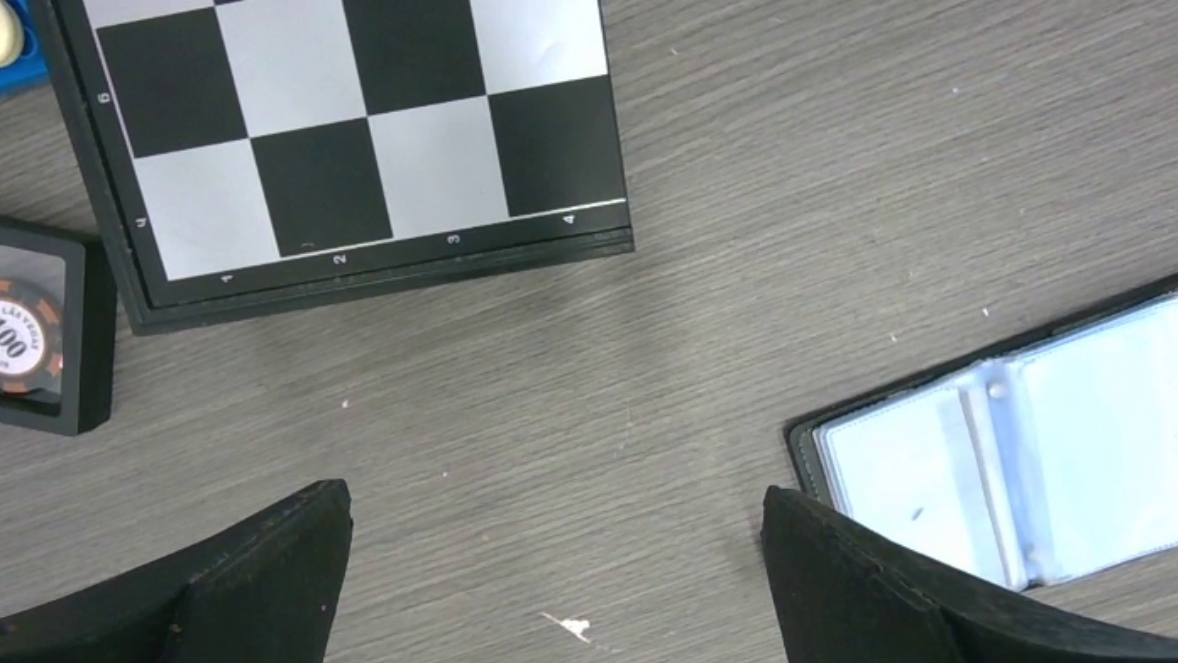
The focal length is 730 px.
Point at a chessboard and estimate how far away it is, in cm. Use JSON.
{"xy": [341, 147], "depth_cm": 21.4}
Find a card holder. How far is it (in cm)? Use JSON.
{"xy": [1033, 464], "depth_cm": 27.3}
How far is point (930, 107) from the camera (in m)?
0.248
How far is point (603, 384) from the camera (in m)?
0.273
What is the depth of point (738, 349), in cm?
27.0
